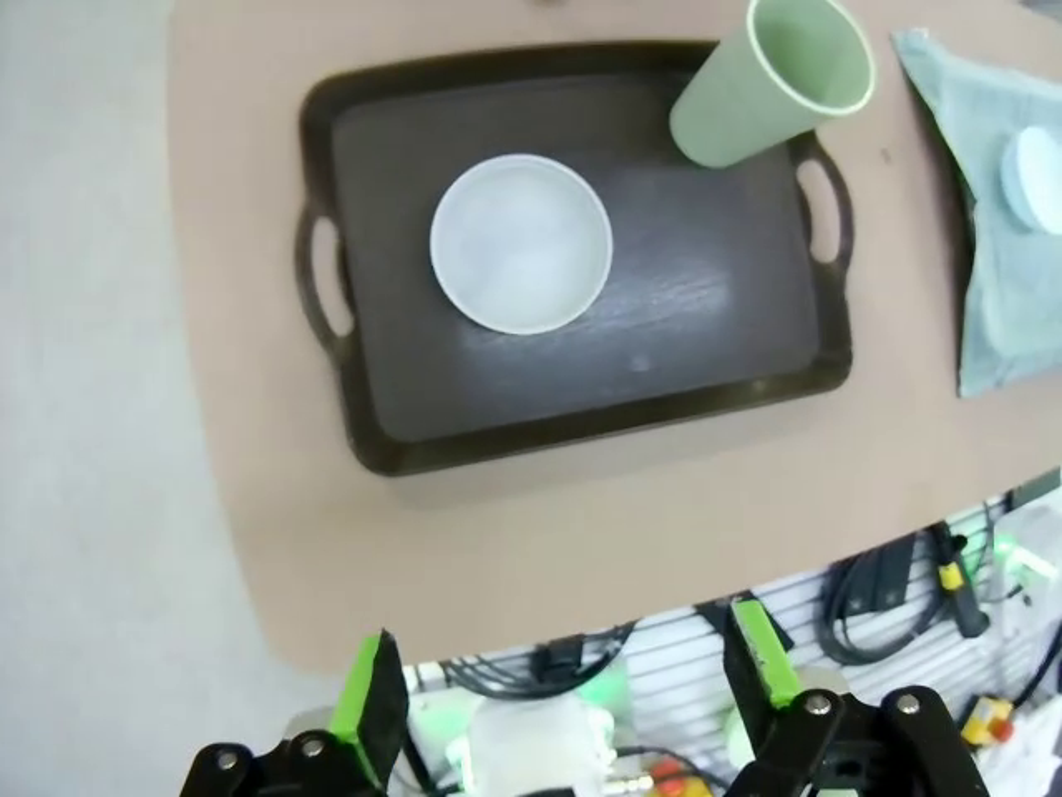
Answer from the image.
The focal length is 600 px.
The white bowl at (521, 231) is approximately 13.1 centimeters in width.
